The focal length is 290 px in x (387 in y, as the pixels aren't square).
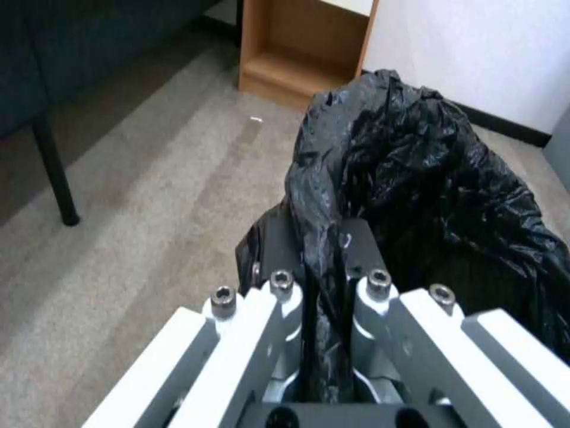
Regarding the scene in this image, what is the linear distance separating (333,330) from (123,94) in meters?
0.982

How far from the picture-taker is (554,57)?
106.3cm

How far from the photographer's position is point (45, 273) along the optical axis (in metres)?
0.493

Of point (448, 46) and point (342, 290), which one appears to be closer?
point (342, 290)

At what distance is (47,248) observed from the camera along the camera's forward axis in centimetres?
52.2

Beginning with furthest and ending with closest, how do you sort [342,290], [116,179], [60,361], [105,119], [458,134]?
[105,119] → [116,179] → [60,361] → [458,134] → [342,290]

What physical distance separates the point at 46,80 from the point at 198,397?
0.562m

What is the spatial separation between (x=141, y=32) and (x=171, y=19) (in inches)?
4.84

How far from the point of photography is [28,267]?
1.616ft

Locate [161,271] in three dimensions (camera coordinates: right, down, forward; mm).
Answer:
(-228, 80, 538)

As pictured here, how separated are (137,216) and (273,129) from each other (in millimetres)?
454

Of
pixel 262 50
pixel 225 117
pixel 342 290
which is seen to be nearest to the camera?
pixel 342 290

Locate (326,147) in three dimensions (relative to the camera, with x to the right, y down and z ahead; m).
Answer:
(0.018, -0.021, 0.124)

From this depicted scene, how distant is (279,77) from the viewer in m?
0.989

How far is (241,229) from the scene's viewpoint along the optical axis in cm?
63.3

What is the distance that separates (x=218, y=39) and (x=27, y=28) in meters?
0.976

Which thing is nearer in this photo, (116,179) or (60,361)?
(60,361)

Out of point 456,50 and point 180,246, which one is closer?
point 180,246

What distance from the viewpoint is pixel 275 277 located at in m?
0.095

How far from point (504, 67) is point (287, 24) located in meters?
0.859

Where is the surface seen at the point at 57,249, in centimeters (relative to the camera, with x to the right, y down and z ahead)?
(-41.1, 4.8, 52.5)

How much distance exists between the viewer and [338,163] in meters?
0.122

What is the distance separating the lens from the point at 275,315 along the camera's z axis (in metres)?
0.085
